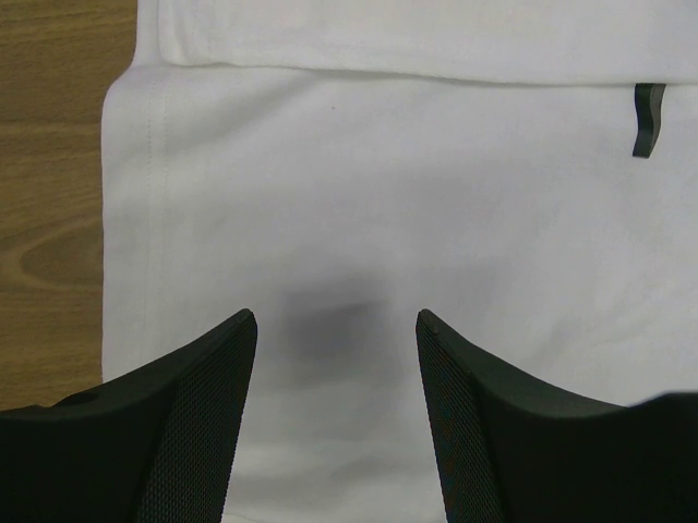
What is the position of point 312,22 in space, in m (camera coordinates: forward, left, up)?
(0.166, 0.015, 0.096)

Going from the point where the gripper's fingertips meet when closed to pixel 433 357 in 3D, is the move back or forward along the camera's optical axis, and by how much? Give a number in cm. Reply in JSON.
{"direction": "back", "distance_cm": 3.0}

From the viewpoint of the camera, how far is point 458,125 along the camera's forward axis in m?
0.170

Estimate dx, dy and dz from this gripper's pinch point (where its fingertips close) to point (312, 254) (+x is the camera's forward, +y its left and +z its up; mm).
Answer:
(26, 10, 24)

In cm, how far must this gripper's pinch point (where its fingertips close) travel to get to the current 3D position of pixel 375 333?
3.5

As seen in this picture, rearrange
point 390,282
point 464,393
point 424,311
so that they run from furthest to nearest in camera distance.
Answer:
point 390,282 > point 424,311 > point 464,393

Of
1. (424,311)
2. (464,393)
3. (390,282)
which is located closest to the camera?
(464,393)

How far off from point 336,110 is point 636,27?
4.81 inches

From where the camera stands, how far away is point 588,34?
0.166 metres

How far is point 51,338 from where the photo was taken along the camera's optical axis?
179mm

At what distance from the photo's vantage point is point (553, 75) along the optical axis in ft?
0.549

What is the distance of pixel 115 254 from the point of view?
0.575ft

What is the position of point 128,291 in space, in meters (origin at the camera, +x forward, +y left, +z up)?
(0.177, 0.093, -0.010)

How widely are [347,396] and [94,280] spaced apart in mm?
117

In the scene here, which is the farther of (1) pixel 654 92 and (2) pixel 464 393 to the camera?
(1) pixel 654 92

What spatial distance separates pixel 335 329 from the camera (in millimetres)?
179

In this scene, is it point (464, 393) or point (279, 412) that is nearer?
point (464, 393)

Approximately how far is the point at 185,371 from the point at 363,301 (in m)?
0.096

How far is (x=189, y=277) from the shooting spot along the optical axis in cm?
17.6

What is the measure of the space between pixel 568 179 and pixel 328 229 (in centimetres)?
9.9

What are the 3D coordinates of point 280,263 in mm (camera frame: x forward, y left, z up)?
(176, 29, 1)

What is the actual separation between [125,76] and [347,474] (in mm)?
189

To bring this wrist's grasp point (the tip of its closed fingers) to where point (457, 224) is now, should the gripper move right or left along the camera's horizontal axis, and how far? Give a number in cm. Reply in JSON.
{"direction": "right", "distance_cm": 4.9}

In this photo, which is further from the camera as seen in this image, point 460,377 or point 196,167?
point 196,167

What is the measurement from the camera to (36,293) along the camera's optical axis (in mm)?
177

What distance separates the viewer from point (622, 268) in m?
0.175

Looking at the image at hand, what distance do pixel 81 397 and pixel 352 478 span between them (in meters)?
0.138
